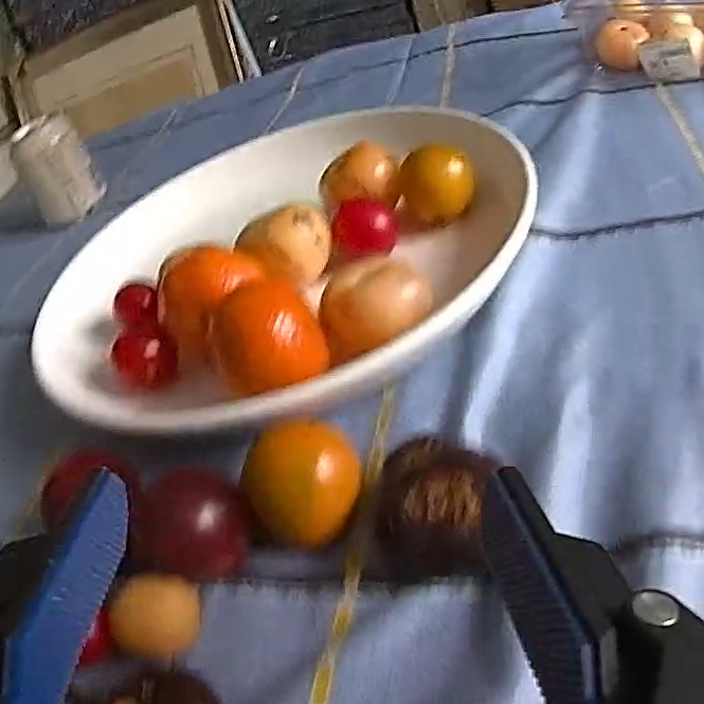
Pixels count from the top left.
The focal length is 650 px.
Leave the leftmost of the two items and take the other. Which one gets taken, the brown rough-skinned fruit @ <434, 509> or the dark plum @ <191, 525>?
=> the brown rough-skinned fruit
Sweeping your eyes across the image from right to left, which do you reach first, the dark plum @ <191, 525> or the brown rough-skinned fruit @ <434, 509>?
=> the brown rough-skinned fruit
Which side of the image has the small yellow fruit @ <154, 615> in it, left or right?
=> left
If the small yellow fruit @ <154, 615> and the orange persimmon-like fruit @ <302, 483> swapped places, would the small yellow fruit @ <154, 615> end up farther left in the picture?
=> no
